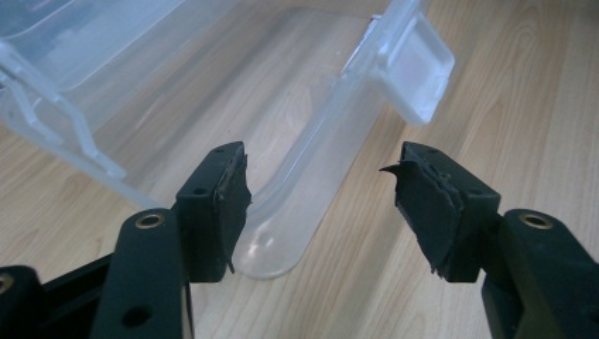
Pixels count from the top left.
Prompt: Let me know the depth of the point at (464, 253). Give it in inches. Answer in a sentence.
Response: From where the picture was taken, the point at (464, 253) is about 3.1 inches away.

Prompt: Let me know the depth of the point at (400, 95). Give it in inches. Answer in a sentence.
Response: From where the picture was taken, the point at (400, 95) is about 7.1 inches away.

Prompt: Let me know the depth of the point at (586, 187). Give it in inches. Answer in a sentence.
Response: From where the picture was taken, the point at (586, 187) is about 8.3 inches away.

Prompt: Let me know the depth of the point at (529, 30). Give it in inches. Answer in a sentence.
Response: From where the picture was taken, the point at (529, 30) is about 12.1 inches away.

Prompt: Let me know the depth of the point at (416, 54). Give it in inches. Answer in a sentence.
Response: From where the picture was taken, the point at (416, 54) is about 7.7 inches away.

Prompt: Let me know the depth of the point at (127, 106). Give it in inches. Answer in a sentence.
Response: From where the picture was taken, the point at (127, 106) is about 12.6 inches away.

